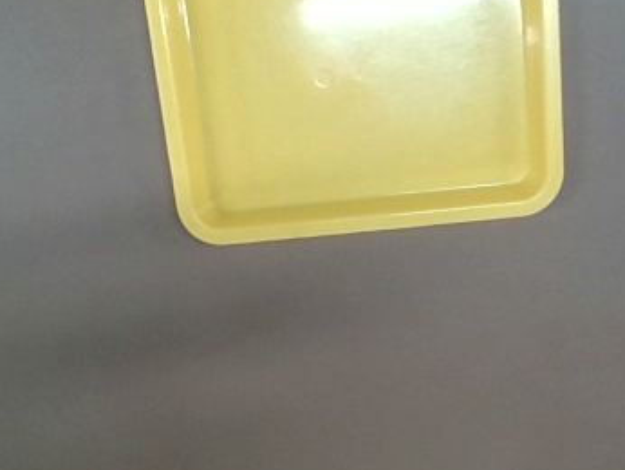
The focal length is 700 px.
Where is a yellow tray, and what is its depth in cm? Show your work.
Pixel: (356, 65)
Opposite edges: (157, 87), (559, 47)
Apparent size = sqrt((559 - 157)^2 + (87 - 47)^2) = 404 px
Actual size: about 33.4 cm
Depth = focal length * actual size / apparent size = 700 * 33.4 / 404 = 57.9 cm
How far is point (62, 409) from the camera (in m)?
0.68
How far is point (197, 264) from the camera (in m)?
0.64
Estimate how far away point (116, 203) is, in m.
0.63
